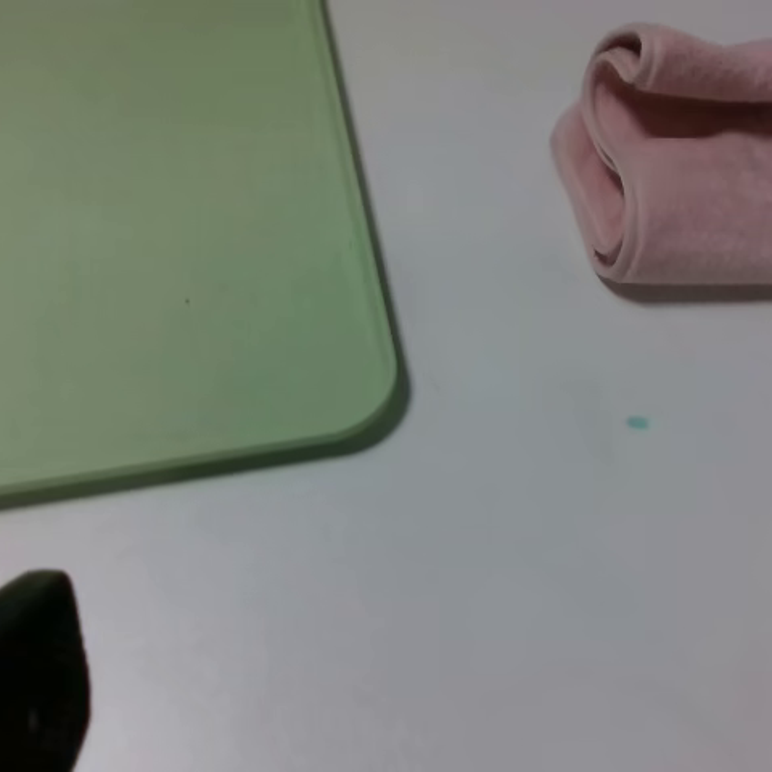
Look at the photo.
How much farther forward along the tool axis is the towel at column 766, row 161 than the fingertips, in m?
0.296
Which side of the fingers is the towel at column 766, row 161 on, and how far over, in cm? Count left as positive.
-12.6
